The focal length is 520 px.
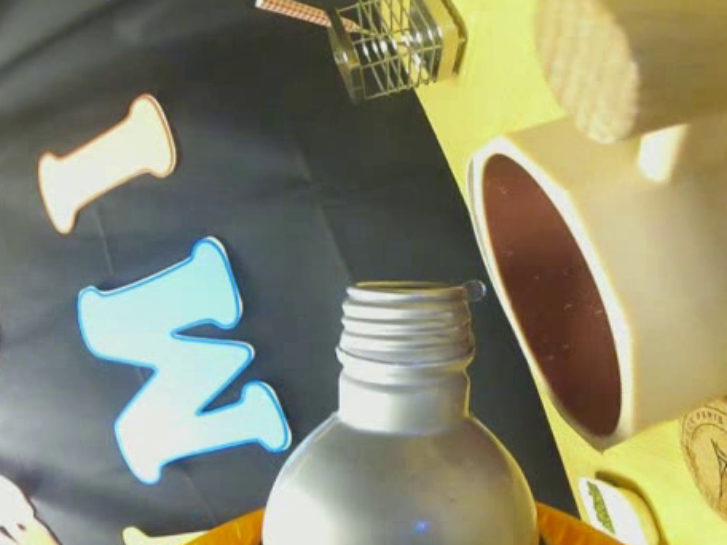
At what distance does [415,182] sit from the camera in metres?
0.698

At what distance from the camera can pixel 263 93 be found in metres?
0.746

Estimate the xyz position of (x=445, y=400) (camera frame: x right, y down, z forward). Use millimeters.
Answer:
(17, 30, 103)

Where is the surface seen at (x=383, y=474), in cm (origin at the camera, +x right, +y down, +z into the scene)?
(0.3, 4.5, 9.6)

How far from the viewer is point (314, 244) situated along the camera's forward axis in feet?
2.321

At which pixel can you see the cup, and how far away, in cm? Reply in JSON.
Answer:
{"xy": [705, 263], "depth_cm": 7.0}

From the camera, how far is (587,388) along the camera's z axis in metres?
0.116

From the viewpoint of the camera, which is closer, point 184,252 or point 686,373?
point 686,373

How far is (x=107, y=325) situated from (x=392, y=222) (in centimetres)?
47.0

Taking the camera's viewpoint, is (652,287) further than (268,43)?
No

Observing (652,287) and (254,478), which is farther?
(254,478)

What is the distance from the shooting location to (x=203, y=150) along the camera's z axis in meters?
0.750

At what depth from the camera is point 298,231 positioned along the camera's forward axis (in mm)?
713

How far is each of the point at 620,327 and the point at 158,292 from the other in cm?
74.5

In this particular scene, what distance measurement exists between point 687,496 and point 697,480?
33mm

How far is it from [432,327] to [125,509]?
845 millimetres

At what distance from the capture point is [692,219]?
0.231ft

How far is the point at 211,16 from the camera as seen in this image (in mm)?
772
